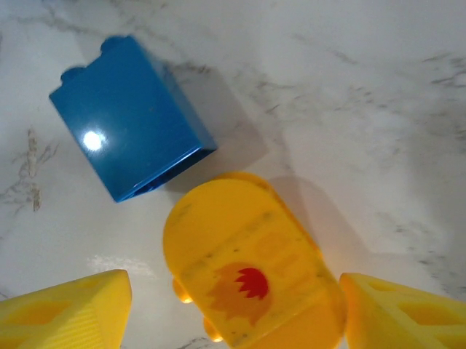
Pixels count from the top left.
Told to pick the object farther right in the photo, which should the robot choose: the blue brick @ column 131, row 150 or the round yellow lego @ column 247, row 280?
the round yellow lego
Which side of the image, left or right, is nearer to the blue brick @ column 131, row 150?
left
